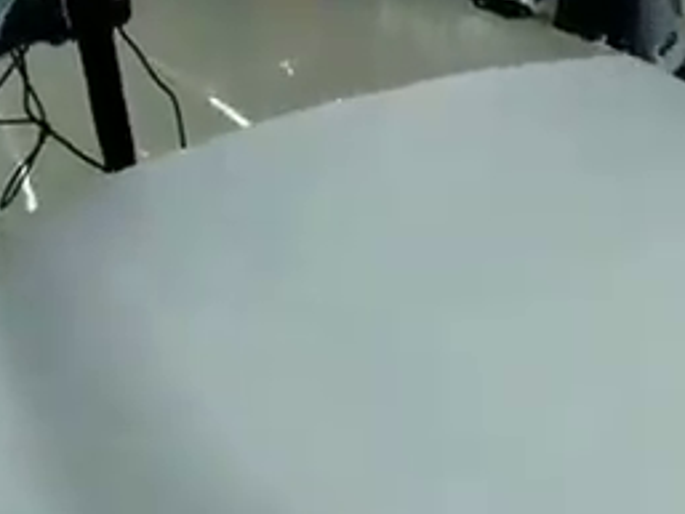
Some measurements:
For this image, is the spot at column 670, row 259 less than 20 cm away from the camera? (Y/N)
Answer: N
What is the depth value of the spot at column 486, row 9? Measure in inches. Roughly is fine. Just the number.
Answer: 157
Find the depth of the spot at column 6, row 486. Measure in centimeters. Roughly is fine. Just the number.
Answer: 22
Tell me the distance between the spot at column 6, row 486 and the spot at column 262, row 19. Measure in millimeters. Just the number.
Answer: 3702
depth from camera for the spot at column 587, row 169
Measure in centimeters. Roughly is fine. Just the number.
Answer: 47
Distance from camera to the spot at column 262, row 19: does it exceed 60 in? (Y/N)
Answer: Y
